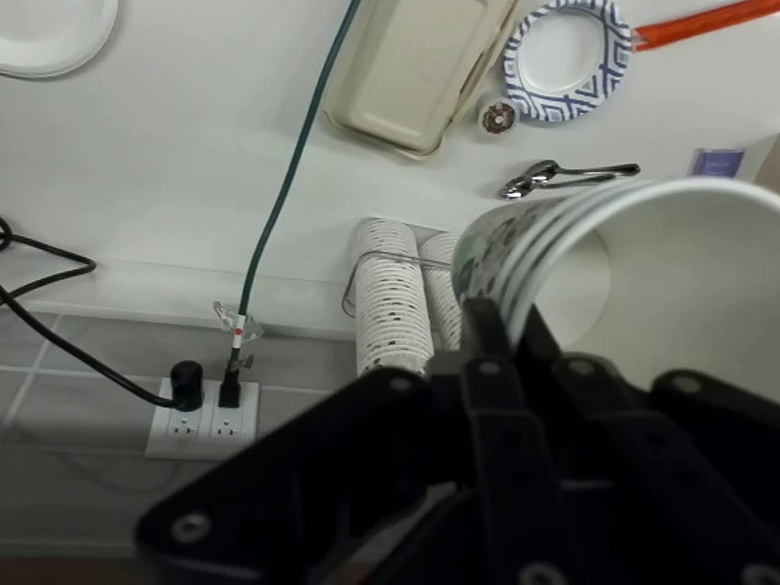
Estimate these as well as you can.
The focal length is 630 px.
Input: Ignore everything else; how wide is the plate at column 569, row 45? Round it.
Output: It's about 15 centimetres across.
Input: How far is the wall outlet at column 207, row 433 from the beige tray at column 435, row 12? Round it.
Output: I'd say 52 centimetres.
Input: Compare the depth of the plate at column 569, row 45 and the beige tray at column 435, row 12. Which is farther?
Output: Farther: the plate
